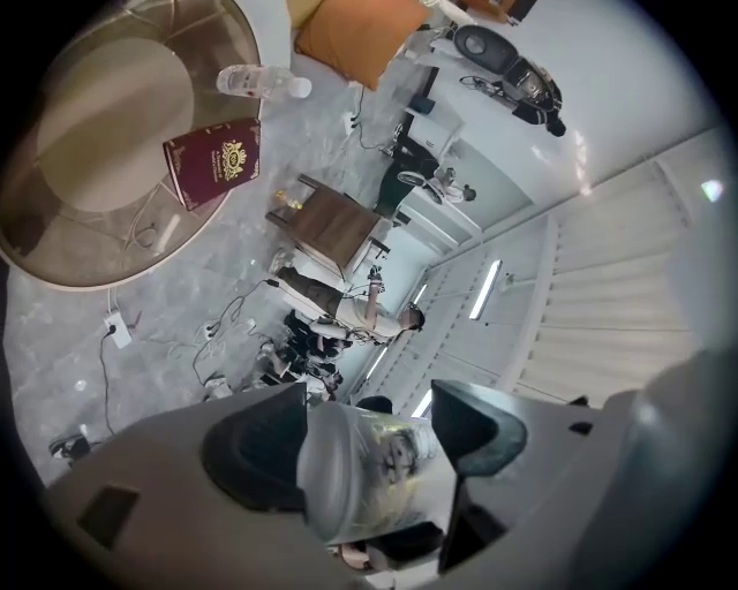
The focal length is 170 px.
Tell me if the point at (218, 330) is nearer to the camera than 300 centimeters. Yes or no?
yes

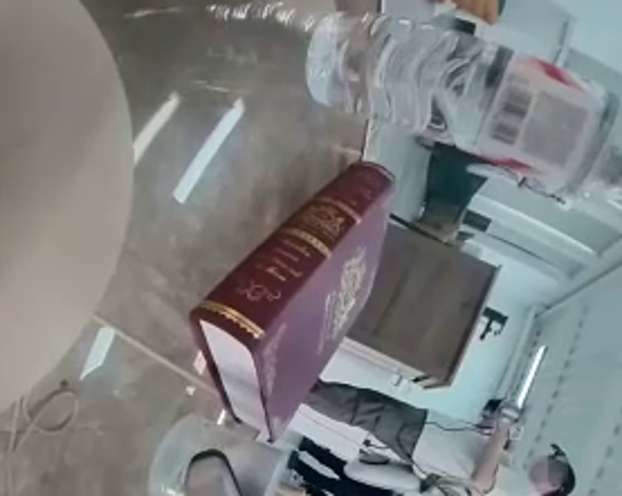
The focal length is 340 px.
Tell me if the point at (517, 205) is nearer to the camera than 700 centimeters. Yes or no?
yes

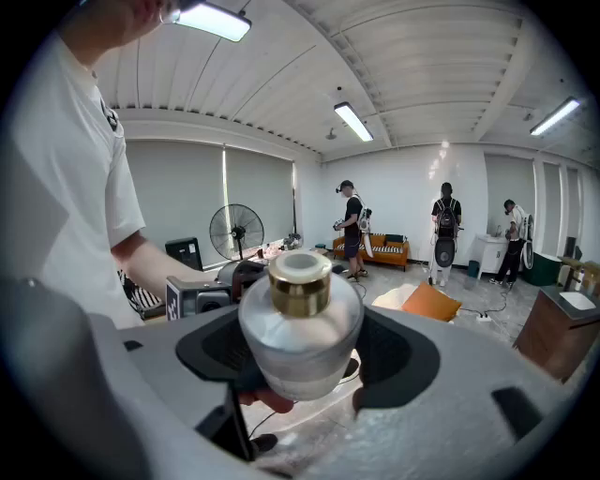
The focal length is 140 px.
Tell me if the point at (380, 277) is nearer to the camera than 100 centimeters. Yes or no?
no

